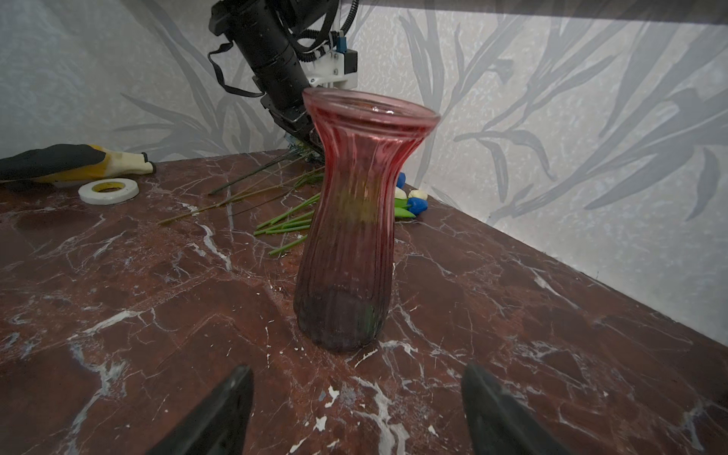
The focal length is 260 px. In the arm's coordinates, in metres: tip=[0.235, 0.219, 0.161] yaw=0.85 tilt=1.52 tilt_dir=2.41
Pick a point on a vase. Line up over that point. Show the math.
Vase: at (372, 130)
Spot straight below the gripper: below the image
Error right in the image ≈ 0.004 m
Error up in the image ≈ 0.102 m
Image right, in the arm's axes = (cos(yaw), sin(yaw)) = (cos(0.85), sin(0.85)) = (0.660, 0.751)
Image up, in the arm's axes = (-sin(yaw), cos(yaw)) = (-0.751, 0.660)
Move = error right · image right + error up · image up = 0.004 · (0.660, 0.751) + 0.102 · (-0.751, 0.660) = (-0.074, 0.070) m
Target = tip + move = (0.235, 0.219) + (-0.074, 0.070) = (0.161, 0.289) m
Distance to move = √((-0.074)² + 0.070²) = 0.102 m
Lined up already (within 0.02 m)? 0.102 ≥ 0.02, so no
